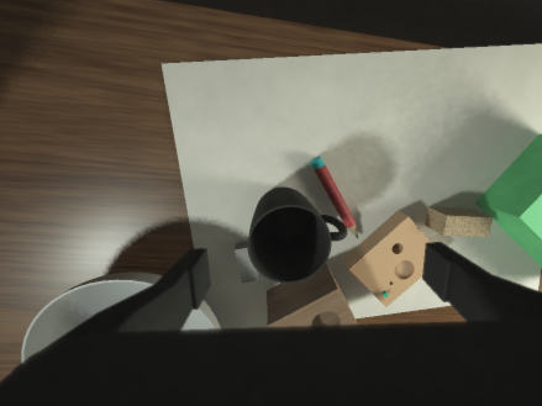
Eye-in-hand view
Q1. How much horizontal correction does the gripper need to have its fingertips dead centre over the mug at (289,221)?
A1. Around 5.6 cm.

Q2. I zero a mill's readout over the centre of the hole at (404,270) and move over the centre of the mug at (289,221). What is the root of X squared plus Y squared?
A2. Around 18.6 cm.

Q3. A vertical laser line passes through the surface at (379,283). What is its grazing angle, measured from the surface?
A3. Around 90°.

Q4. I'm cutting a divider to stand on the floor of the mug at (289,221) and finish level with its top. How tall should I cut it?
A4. Around 10.3 cm.

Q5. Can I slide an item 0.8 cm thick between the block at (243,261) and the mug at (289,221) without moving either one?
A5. Yes.

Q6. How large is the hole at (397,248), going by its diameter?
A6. Around 1.6 cm.

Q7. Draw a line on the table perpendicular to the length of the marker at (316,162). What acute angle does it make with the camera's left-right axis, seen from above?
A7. Around 26°.

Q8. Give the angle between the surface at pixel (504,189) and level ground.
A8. Around 90°.

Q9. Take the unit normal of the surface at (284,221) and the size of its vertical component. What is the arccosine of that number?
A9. Around 0°.

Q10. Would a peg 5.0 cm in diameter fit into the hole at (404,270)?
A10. No.

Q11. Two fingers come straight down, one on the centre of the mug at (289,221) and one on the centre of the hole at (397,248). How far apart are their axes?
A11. Around 16.1 cm.

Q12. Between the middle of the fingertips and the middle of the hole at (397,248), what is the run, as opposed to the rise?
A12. Around 18.6 cm.

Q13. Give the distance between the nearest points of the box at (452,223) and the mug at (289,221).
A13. Around 14.1 cm.

